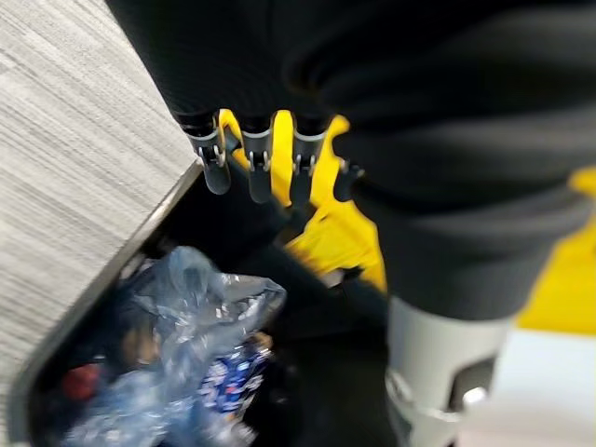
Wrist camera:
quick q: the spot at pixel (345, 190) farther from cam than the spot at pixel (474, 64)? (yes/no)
yes
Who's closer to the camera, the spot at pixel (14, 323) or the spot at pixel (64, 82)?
the spot at pixel (14, 323)
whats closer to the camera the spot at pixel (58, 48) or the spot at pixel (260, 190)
the spot at pixel (260, 190)
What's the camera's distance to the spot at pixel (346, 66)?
50mm
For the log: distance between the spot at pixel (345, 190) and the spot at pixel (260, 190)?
55mm
